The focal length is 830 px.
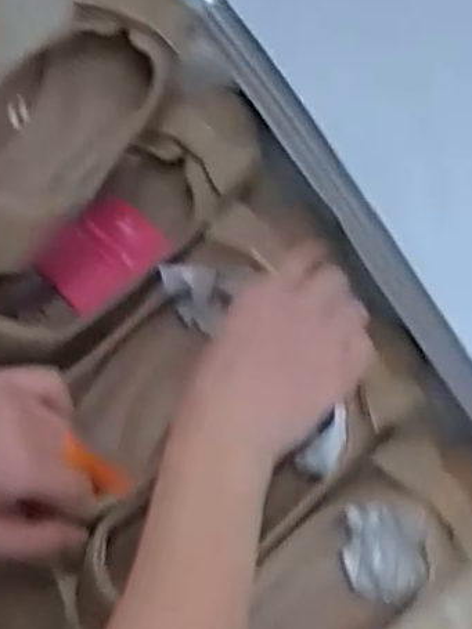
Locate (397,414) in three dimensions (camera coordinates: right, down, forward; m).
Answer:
(0.091, 0.056, 0.466)

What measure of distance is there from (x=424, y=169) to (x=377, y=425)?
0.370 meters

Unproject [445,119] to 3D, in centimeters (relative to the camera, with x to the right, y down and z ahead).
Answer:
(18.0, -16.7, 72.4)

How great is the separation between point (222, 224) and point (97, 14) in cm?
15.3

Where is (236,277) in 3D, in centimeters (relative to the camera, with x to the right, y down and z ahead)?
(0.0, -2.2, 49.8)

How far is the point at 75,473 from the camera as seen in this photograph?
1.365 ft

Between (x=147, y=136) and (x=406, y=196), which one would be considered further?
(x=406, y=196)

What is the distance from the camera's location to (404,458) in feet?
1.529

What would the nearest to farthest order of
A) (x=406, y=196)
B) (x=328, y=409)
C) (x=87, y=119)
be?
(x=328, y=409)
(x=87, y=119)
(x=406, y=196)

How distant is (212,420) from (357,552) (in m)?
0.115

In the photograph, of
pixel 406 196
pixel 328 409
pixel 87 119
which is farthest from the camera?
pixel 406 196

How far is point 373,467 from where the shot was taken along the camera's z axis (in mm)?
458

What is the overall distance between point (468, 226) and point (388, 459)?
374 mm

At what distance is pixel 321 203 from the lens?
51.1cm

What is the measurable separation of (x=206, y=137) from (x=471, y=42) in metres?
0.263

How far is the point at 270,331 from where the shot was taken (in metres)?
0.449

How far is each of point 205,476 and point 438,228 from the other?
0.456m

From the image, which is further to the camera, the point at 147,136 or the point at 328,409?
the point at 147,136

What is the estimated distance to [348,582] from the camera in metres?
0.462

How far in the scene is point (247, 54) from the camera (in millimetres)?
518

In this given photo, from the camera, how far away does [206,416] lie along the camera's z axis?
42.6 cm

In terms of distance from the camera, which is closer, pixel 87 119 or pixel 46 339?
pixel 46 339

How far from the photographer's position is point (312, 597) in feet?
1.514
